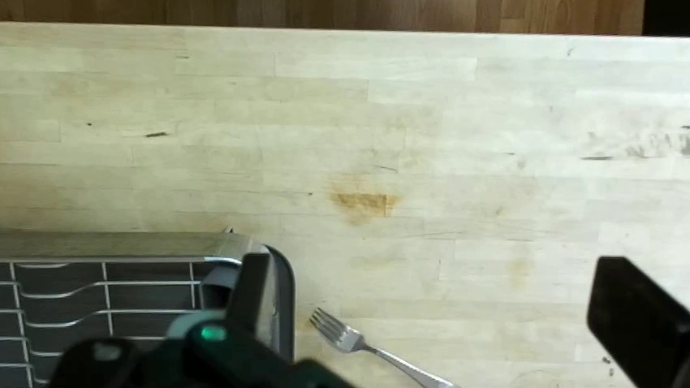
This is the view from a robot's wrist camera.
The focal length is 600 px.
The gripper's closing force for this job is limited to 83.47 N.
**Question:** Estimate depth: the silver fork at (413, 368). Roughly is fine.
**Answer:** 663 mm

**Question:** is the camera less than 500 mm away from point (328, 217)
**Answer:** No

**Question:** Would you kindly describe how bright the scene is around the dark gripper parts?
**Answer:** The scene is brightly lit, while the gripper parts look mostly black.

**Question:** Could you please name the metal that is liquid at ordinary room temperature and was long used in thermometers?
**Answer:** Mercury

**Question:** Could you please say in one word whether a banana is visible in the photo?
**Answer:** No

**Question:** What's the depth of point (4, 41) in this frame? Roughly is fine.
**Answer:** 567 mm

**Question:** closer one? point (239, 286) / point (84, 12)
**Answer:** Point (239, 286)

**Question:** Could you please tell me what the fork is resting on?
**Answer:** The fork is resting on a light wooden surface.

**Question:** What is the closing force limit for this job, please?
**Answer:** 83.47 N

